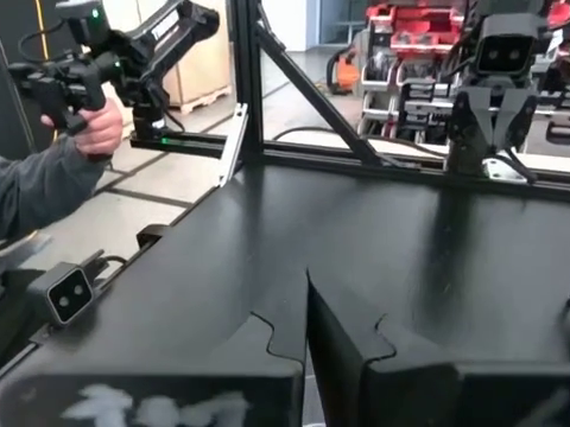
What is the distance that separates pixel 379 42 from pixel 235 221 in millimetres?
1303

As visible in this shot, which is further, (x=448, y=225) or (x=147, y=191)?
(x=147, y=191)

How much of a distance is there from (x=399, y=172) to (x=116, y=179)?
171.1cm

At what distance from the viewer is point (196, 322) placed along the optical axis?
0.342 meters

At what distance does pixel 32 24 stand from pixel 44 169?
1839 mm

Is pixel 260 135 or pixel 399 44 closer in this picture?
pixel 260 135

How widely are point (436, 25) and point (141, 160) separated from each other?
1.558 m

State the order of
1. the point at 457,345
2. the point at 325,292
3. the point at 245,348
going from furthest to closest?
1. the point at 457,345
2. the point at 325,292
3. the point at 245,348

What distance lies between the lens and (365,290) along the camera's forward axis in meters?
0.376

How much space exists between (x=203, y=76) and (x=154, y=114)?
90.46 inches

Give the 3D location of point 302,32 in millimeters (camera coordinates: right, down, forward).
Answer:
(134, -1444, 3121)

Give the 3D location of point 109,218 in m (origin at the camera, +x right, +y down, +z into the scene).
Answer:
(-0.736, 0.023, 1.602)

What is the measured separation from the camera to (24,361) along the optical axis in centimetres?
30.6

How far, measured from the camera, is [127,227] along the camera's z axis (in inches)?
60.87

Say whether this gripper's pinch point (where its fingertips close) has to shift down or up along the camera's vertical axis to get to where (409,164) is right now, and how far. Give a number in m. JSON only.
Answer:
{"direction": "up", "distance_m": 0.090}

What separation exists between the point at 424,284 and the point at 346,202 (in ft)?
0.545

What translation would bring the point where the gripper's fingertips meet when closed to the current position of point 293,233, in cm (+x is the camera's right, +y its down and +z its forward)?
(0.4, 0.3, 34.7)

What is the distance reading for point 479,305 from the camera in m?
0.358

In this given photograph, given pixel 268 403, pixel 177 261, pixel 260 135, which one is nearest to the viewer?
pixel 268 403

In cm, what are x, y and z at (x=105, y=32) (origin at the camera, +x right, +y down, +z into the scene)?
(-25.8, -26.0, 54.7)

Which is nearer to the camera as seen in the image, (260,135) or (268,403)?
(268,403)

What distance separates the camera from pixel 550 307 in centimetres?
35.5

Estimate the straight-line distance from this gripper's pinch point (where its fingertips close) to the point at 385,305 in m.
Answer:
0.271

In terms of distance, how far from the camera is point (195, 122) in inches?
96.58

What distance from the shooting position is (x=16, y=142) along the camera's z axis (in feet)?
6.476

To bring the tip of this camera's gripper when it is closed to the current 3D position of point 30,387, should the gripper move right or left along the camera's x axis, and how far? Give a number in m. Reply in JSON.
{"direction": "left", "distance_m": 0.030}

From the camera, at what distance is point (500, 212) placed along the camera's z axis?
489mm
